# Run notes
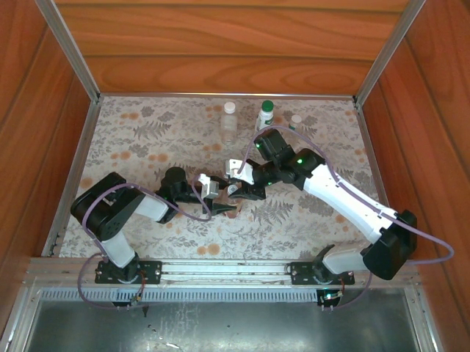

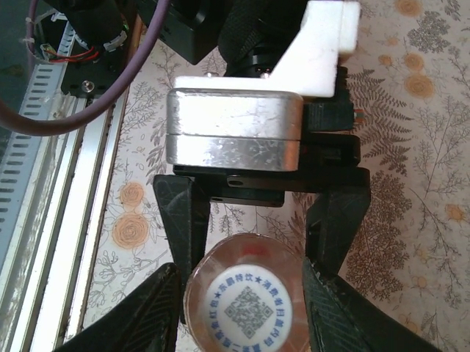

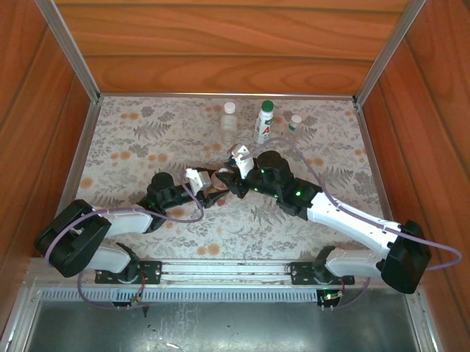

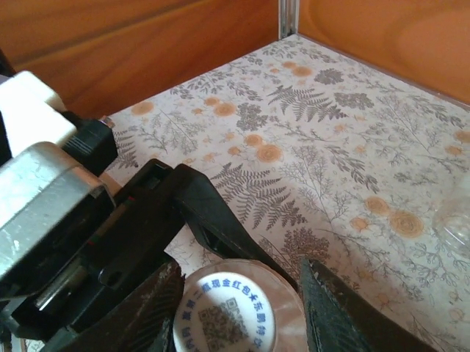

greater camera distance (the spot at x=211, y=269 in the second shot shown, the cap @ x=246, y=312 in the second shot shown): The spot at x=211, y=269 in the second shot shown
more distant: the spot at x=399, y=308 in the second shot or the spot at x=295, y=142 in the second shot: The spot at x=399, y=308 in the second shot
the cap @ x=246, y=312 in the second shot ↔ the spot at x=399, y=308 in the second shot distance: 27.0 cm
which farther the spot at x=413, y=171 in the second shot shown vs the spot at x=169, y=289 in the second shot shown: The spot at x=413, y=171 in the second shot shown
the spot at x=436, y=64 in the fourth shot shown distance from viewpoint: 52.5 cm
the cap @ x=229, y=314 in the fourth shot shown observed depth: 8.3 cm
